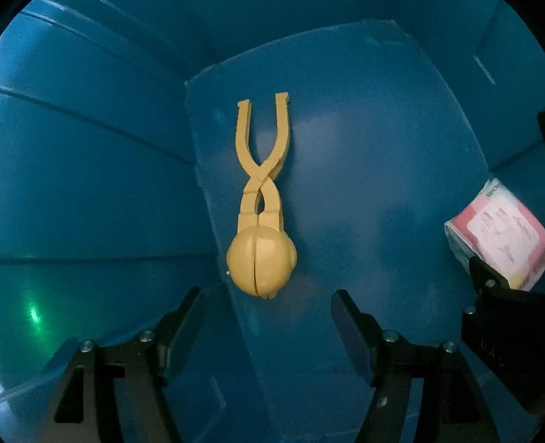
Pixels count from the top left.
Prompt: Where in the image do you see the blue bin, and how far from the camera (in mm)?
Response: (x=87, y=170), 103 millimeters

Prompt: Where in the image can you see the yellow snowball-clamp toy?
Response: (x=260, y=261)

